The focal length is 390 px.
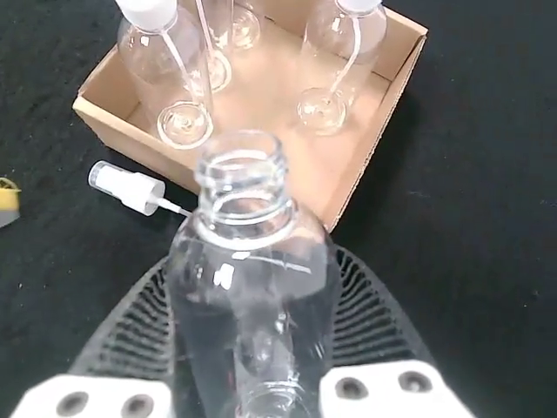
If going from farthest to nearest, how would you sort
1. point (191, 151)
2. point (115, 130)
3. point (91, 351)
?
point (191, 151) > point (115, 130) > point (91, 351)

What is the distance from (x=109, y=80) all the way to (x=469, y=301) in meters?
0.256

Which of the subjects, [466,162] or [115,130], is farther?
[466,162]

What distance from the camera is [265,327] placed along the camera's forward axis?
10.2cm

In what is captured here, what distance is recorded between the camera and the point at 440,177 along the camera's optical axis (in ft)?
0.879

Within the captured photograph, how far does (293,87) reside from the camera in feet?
0.932

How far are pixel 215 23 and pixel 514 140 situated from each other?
0.219m

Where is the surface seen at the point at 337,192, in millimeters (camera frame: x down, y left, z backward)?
(-9, -40, -251)

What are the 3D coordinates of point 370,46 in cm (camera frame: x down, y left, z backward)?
(-8.1, -4.9, -20.2)

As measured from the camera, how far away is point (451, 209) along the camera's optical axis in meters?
0.261

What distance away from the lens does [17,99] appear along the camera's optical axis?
10.84 inches

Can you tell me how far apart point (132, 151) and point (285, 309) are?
178 mm

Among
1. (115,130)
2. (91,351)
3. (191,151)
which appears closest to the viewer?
(91,351)

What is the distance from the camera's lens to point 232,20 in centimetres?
26.6

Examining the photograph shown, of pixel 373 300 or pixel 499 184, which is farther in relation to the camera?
pixel 499 184

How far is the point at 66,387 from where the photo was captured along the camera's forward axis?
76 mm

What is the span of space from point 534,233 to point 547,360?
78 millimetres

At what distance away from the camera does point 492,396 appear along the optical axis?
22.8 centimetres

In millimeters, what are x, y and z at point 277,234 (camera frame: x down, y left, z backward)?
(8, -1, -102)

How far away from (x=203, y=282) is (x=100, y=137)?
0.185 m

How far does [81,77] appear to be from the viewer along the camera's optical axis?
28.2cm

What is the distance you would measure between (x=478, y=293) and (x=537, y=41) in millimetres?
209

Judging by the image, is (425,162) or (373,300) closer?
(373,300)
